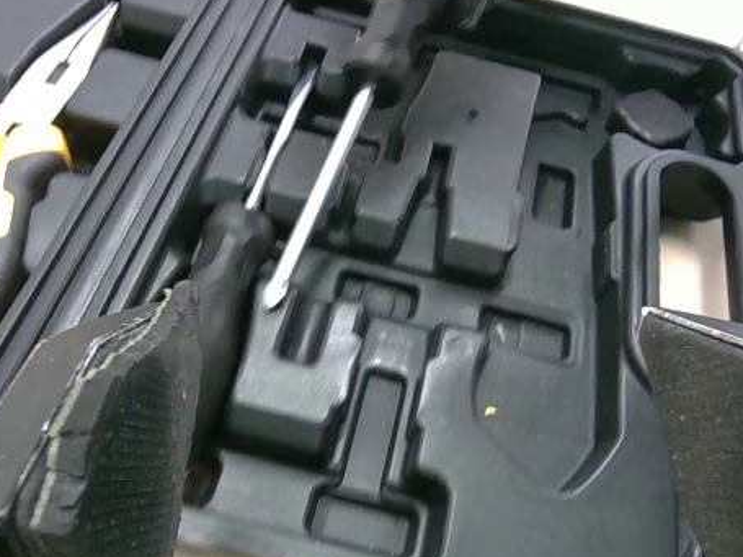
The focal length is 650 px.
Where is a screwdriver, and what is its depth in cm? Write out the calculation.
Location: (237, 242)
Edge pixels: (204, 238), (264, 256)
Size in the image = √((264 - 204)² + (256 - 238)²) = 63 px
Real size ≈ 1.9 cm
Distance = focal length × real size / size in the image = 650 × 1.9 / 63 = 19.6 cm
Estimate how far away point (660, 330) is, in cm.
9.5
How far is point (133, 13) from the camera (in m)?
0.230
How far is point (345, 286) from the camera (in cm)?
19.8
